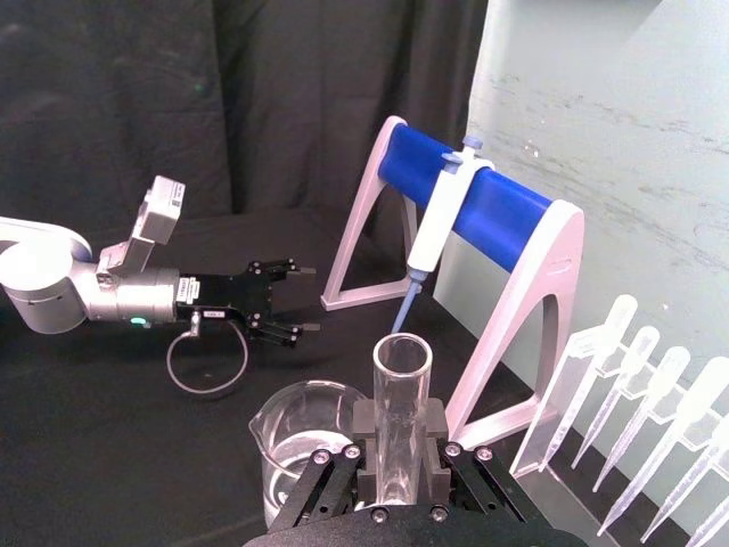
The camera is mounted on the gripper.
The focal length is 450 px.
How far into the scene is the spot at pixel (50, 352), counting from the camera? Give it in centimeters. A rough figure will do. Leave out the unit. 53
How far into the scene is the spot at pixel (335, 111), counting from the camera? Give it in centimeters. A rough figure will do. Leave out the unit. 86
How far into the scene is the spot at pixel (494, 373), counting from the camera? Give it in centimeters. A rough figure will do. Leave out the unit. 58
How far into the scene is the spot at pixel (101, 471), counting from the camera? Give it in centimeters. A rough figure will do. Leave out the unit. 41
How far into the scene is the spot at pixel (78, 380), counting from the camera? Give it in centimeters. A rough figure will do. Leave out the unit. 50
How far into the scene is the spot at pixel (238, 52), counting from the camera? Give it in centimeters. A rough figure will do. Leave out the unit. 74
